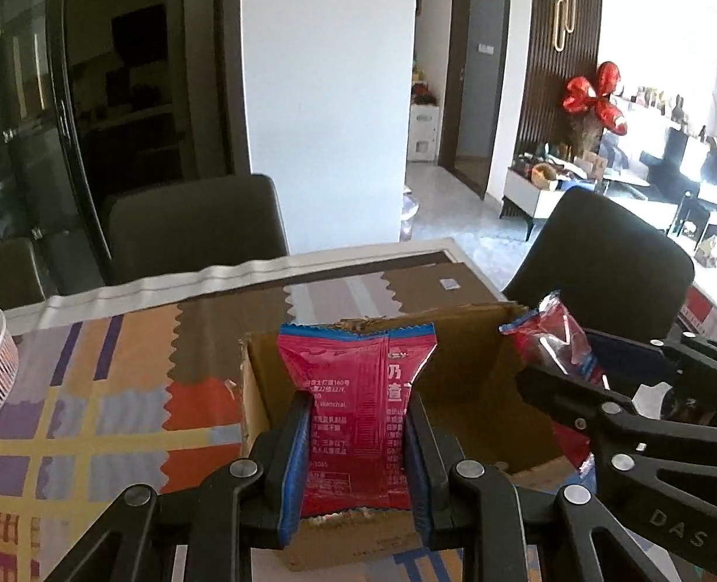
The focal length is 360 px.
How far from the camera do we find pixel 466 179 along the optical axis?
3.101m

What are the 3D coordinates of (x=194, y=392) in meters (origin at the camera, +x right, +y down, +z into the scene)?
(-0.194, 0.118, 0.381)

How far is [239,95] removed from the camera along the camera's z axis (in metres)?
1.041

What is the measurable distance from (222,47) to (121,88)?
94.22 inches

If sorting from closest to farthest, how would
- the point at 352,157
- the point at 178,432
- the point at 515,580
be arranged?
1. the point at 515,580
2. the point at 178,432
3. the point at 352,157

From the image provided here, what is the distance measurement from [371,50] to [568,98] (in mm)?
1708

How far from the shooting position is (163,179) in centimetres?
273.6

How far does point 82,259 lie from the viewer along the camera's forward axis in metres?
1.333

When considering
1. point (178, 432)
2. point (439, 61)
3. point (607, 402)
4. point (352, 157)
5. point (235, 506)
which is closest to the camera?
point (235, 506)

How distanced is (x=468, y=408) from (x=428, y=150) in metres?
3.464

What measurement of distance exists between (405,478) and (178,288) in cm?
54.7

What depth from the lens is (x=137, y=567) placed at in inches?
1.61

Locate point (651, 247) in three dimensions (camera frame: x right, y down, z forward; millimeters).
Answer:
(581, -96, 536)

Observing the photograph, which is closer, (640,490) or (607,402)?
(640,490)

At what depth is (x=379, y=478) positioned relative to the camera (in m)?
0.098

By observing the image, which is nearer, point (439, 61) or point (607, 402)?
point (607, 402)

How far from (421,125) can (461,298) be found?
3.185 metres

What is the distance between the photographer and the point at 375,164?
133.4cm

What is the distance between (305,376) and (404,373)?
31 mm

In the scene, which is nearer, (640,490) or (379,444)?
(640,490)

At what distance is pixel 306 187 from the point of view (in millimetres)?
1316

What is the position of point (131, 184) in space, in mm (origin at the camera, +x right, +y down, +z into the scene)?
(-2025, -990, 2666)

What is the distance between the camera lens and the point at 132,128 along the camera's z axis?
239.9 centimetres
